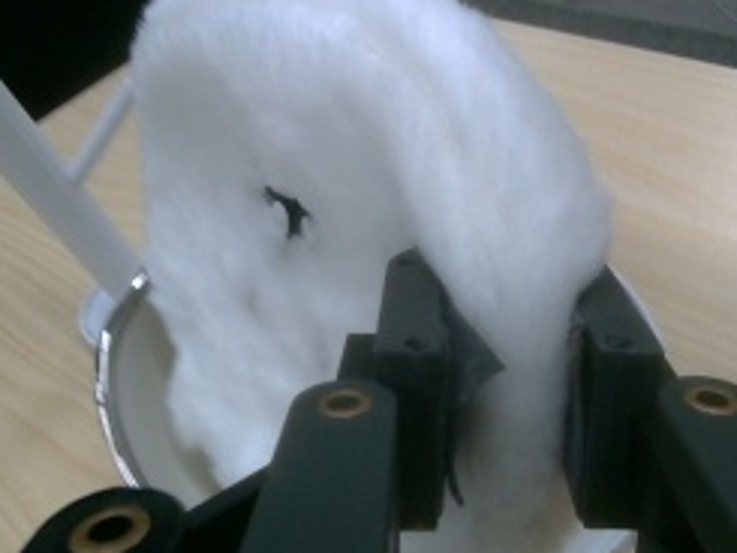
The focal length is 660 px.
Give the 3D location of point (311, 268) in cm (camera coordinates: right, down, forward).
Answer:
(-1.0, -0.1, 12.3)

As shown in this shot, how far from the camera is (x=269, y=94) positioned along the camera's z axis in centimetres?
10.3

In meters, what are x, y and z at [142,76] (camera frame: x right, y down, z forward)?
(-0.046, -0.041, 0.137)

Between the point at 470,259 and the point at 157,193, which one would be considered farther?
the point at 157,193

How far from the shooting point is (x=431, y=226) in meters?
0.09

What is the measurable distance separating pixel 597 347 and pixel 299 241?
6.6 centimetres

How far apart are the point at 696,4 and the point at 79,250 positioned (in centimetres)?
154.5

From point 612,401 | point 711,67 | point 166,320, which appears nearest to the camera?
point 612,401

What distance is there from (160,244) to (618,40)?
145.7cm

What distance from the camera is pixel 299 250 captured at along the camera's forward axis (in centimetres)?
12.5

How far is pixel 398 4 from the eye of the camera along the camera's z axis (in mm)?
94

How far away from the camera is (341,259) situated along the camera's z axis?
0.11 m

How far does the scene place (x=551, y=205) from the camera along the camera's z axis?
84mm

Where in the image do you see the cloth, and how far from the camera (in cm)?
(398, 196), 9.3 cm

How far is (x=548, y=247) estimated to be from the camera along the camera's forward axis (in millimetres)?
84

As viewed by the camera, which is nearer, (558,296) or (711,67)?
(558,296)

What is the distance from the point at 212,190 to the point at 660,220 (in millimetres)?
206

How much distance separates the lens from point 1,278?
14.13 inches
